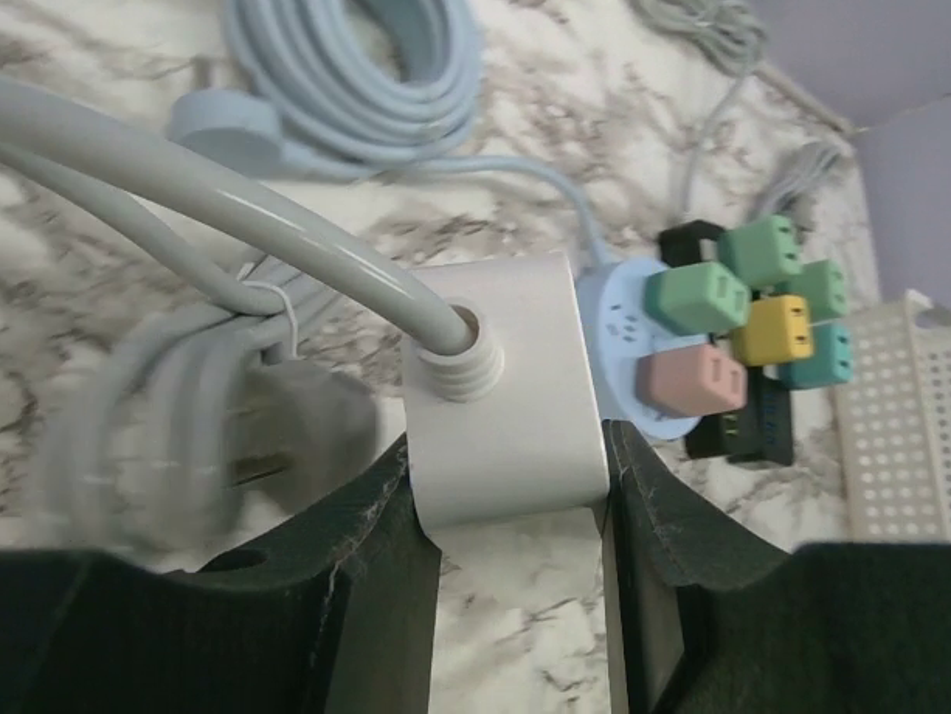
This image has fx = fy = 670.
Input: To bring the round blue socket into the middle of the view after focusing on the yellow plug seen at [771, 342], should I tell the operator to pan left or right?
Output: left
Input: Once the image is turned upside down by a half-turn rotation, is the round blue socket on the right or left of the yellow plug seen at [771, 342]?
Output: right
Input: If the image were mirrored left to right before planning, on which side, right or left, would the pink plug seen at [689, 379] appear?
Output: left
